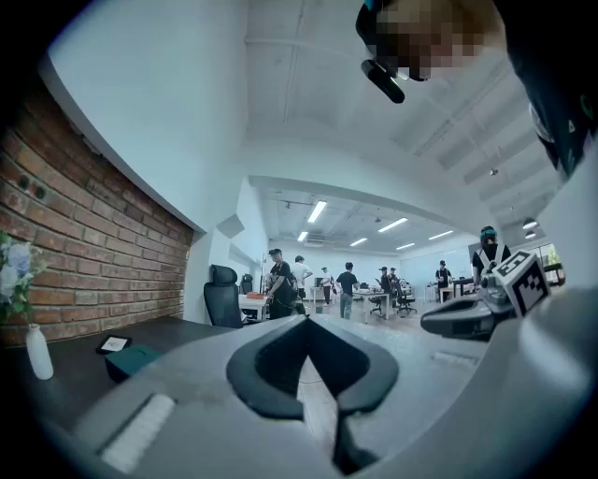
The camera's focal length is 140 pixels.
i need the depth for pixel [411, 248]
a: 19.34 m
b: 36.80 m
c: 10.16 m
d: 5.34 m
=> d: 5.34 m
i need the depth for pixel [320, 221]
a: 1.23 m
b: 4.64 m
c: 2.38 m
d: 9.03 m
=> b: 4.64 m
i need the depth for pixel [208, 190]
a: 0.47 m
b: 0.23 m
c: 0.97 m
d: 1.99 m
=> c: 0.97 m
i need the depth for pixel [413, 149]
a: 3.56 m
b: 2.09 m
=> b: 2.09 m
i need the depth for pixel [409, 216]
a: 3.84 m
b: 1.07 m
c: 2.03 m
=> a: 3.84 m
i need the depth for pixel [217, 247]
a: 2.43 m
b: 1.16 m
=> b: 1.16 m
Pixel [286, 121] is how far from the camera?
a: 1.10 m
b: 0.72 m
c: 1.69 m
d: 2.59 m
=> c: 1.69 m
